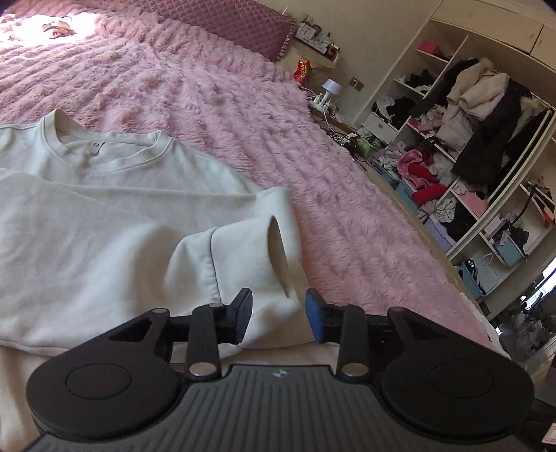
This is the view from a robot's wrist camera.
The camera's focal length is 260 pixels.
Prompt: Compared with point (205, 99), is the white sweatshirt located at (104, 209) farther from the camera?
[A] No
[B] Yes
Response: A

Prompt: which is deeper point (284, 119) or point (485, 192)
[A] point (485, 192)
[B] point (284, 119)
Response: A

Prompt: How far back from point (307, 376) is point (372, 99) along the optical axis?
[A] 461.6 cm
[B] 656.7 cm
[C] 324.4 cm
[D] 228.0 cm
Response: D

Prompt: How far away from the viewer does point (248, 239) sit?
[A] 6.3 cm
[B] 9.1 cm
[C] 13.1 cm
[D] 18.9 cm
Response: D

